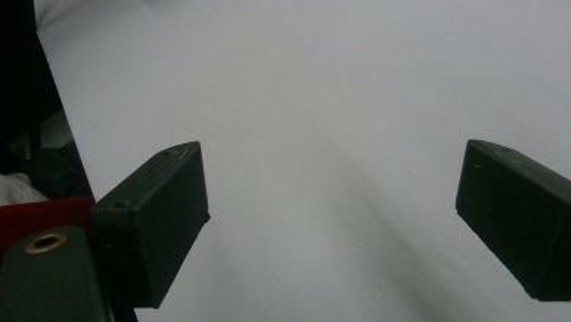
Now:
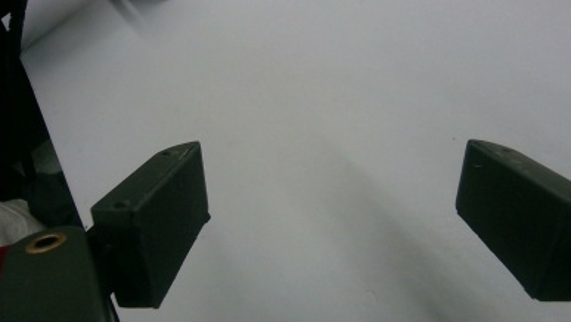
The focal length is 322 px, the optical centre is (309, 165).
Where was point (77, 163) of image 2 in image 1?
[90, 140]
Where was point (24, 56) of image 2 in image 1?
[41, 32]
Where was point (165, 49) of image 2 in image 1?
[182, 31]
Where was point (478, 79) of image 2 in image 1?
[497, 82]
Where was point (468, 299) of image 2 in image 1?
[470, 302]
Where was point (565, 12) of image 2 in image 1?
out of view
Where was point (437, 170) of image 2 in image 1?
[448, 172]
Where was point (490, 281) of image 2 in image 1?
[493, 286]
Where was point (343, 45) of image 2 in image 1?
[361, 38]
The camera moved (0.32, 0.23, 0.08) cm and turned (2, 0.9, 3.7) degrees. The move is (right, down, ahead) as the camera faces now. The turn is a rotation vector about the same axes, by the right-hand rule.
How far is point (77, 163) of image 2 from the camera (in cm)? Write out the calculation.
In image 1: (90, 140)
Lens distortion: small
With the camera's turn undone = (90, 140) rotated by (-2, -0.9, -3.7) degrees = (82, 166)
Parallax in x = 82 - 77 = 5 px, too small to triangulate
Depth by eye ~ 23.4 cm
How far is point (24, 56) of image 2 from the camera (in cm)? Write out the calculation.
In image 1: (41, 32)
Lens distortion: small
With the camera's turn undone = (41, 32) rotated by (-2, -0.9, -3.7) degrees = (28, 61)
Parallax in y = 61 - 56 = 5 px, too small to triangulate
Depth by eye ~ 34.6 cm
